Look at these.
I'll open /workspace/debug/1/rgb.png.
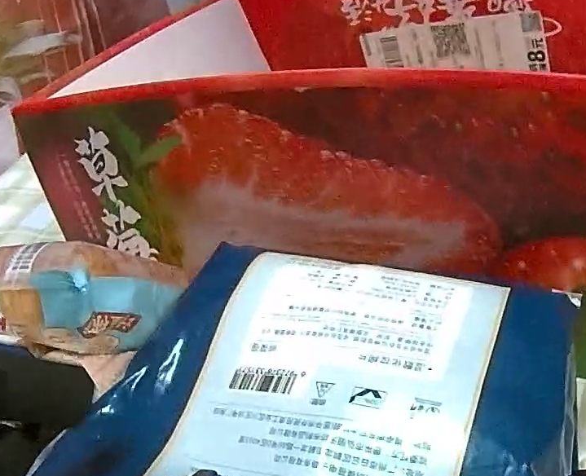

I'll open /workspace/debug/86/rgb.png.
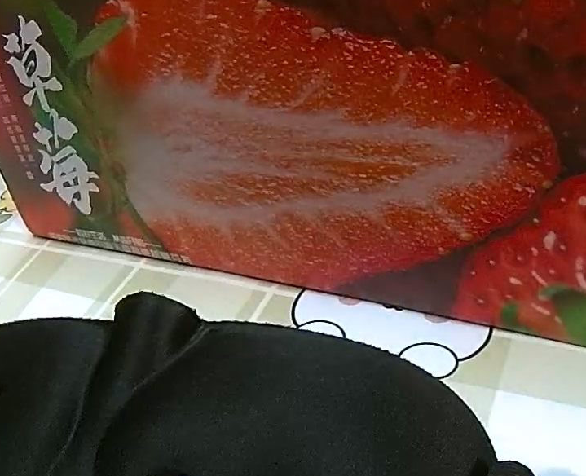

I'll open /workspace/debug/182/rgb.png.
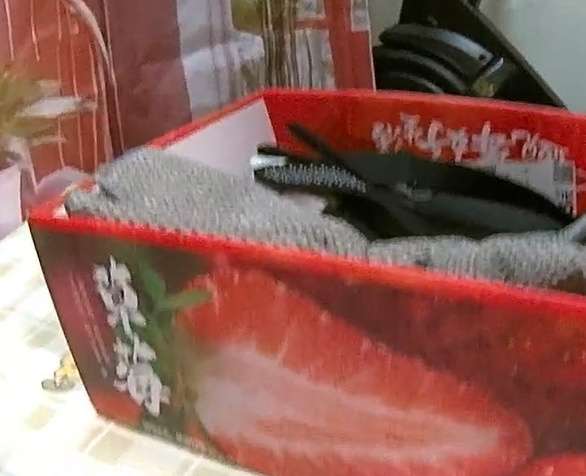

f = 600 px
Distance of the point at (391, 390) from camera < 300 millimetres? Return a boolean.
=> True
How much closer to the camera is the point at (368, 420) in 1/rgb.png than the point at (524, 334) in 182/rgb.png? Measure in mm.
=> 35 millimetres
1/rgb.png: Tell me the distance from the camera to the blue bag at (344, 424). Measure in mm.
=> 140 millimetres
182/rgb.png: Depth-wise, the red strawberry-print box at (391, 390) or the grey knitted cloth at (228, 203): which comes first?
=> The red strawberry-print box
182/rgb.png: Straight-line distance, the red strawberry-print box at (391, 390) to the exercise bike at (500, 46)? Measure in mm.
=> 949 millimetres
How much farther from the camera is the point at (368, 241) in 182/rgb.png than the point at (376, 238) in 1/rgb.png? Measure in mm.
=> 44 millimetres
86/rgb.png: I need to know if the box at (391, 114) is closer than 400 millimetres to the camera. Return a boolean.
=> True
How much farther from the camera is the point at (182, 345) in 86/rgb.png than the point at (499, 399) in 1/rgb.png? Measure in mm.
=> 34 millimetres
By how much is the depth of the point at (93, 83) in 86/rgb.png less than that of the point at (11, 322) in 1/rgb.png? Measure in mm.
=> 39 millimetres
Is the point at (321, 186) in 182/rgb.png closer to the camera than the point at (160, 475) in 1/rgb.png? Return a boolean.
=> False
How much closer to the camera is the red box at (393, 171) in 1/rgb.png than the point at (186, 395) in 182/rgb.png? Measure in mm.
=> 67 millimetres
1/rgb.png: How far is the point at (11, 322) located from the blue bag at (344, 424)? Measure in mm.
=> 169 millimetres
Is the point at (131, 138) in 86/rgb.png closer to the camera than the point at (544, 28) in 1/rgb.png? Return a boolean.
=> True
